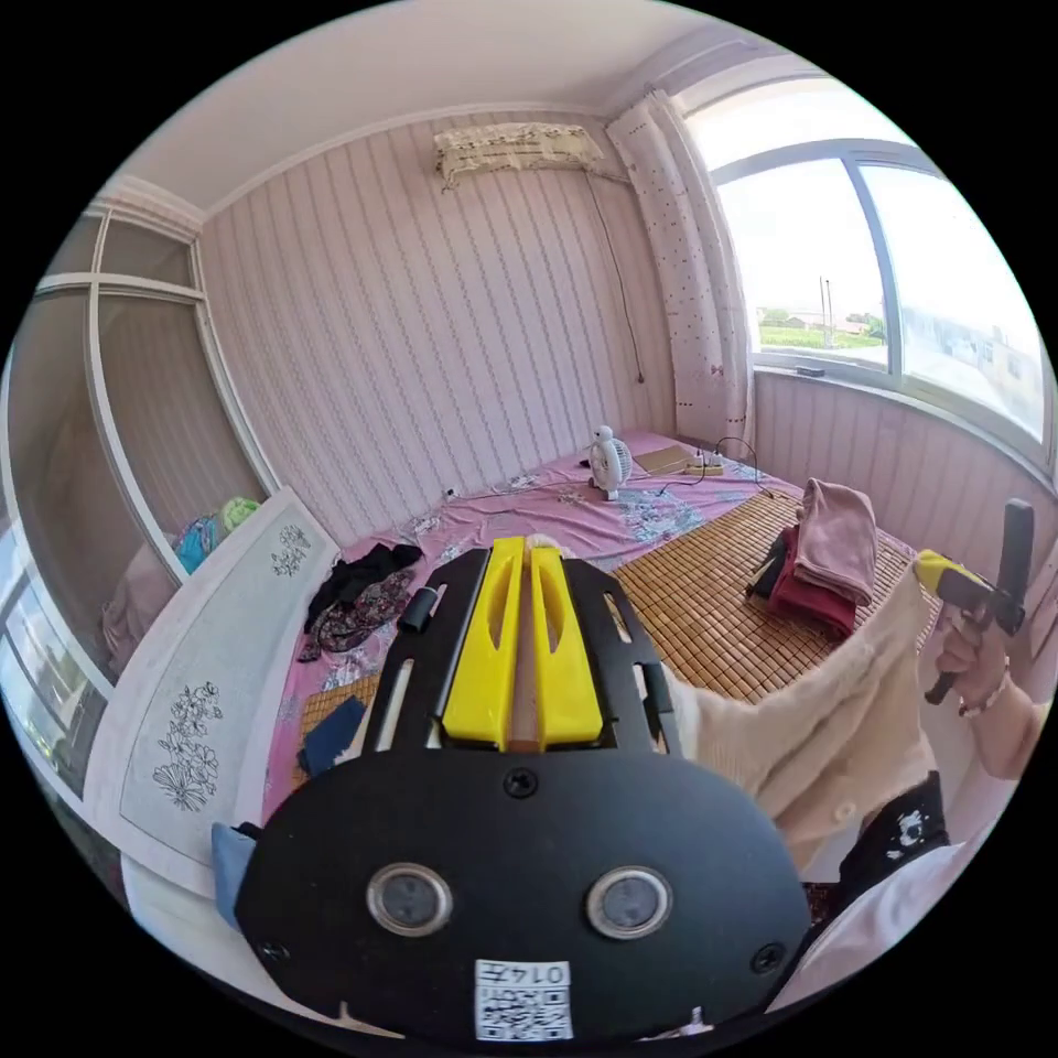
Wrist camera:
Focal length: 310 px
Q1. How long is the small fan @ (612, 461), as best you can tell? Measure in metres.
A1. 0.36 m

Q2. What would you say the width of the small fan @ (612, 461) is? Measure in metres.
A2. 0.22 m

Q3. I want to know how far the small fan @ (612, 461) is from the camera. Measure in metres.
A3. 1.45 m

